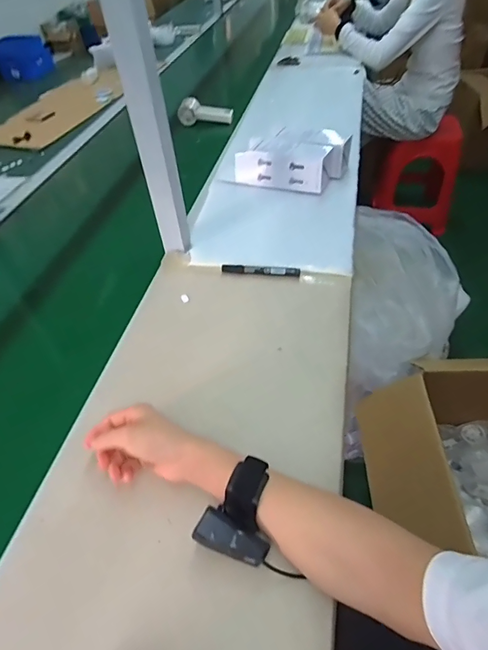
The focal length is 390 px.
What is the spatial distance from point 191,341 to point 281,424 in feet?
0.717

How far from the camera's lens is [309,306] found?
0.672m

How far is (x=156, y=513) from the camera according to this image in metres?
0.429

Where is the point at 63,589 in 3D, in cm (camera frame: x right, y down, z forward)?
(-17.9, 26.3, 39.0)

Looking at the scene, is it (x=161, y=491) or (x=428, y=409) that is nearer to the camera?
(x=161, y=491)

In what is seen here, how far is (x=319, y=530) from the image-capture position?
36.3cm

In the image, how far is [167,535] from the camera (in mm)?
414

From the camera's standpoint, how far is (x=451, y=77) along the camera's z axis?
1404 millimetres

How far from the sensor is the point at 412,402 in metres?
0.854

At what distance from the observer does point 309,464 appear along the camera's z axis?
0.685 meters

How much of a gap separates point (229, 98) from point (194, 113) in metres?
1.394

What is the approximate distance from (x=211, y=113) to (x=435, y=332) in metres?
0.864

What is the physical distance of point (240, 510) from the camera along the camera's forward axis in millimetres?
382

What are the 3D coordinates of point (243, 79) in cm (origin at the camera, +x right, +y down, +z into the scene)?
(-0.4, -144.0, 229.8)

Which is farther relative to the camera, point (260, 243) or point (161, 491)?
point (260, 243)

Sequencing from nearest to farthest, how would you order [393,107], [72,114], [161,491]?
[161,491] → [72,114] → [393,107]

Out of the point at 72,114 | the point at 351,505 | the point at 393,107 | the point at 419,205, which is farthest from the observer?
the point at 419,205

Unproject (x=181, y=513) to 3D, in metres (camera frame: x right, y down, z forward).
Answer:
(-0.067, 0.203, 0.424)

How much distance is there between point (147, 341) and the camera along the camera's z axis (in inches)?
26.99

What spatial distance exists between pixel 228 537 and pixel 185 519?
0.068 metres

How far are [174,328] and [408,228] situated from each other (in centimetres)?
72.4

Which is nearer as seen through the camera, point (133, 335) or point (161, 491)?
point (161, 491)

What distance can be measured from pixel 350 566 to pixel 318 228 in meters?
0.583
